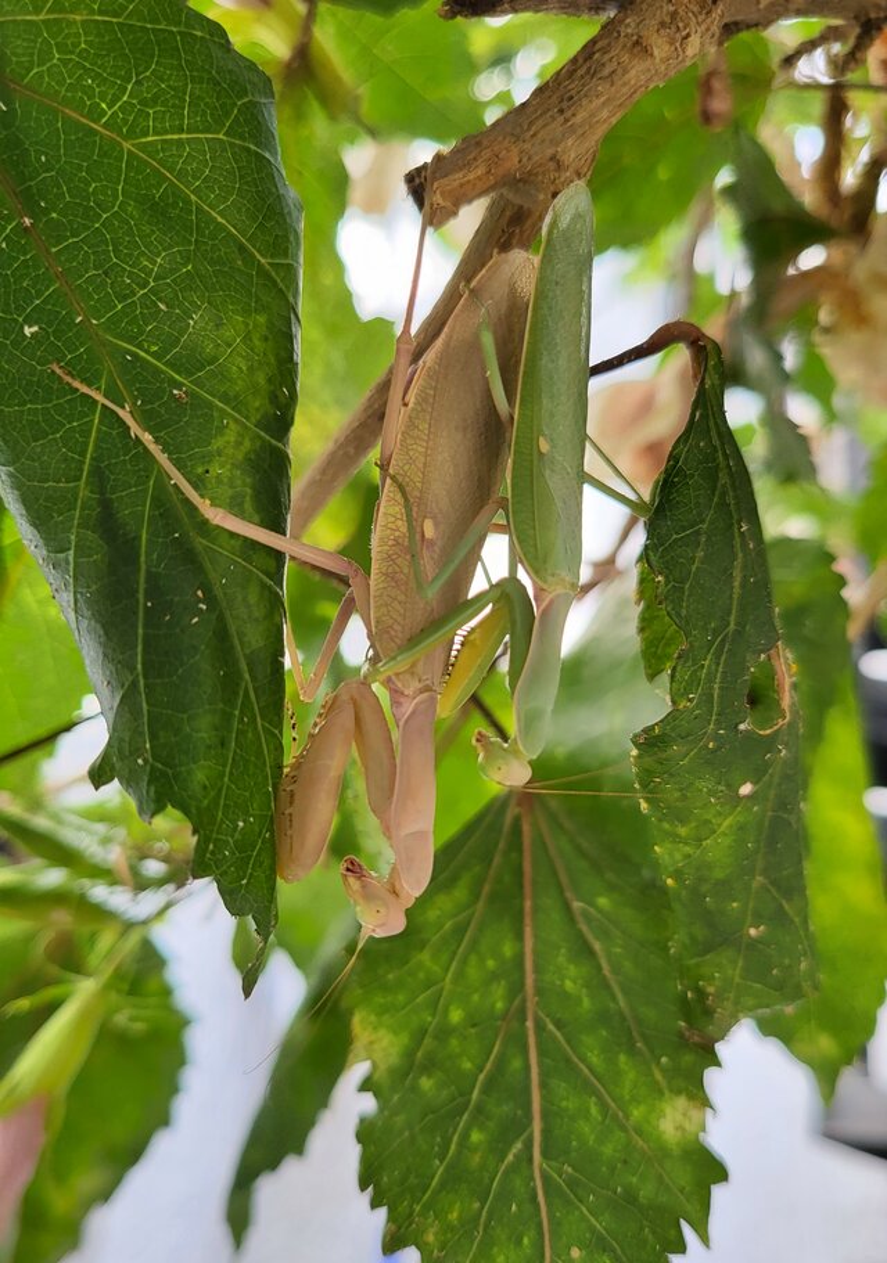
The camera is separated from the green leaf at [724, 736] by 155 mm.
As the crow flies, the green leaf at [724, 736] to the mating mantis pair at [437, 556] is 36 mm.
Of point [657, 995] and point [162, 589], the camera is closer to point [162, 589].
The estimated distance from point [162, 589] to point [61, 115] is 43 mm.
